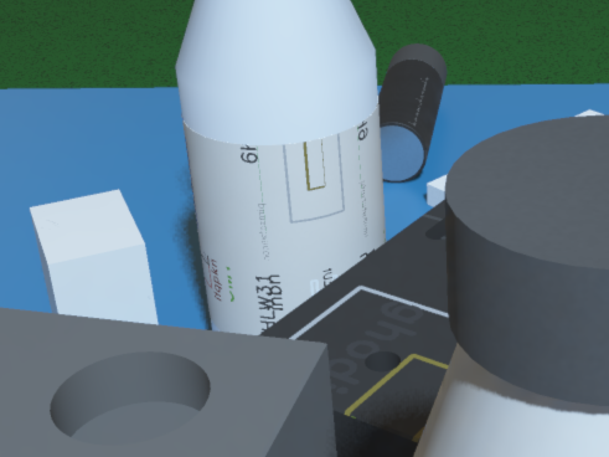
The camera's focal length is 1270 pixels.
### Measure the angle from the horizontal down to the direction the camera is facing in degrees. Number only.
28

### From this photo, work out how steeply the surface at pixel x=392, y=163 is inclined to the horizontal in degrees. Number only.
90

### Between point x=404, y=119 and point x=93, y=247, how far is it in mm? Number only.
123

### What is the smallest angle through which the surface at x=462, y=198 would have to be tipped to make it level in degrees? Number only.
0

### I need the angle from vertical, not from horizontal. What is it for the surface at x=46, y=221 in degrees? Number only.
90

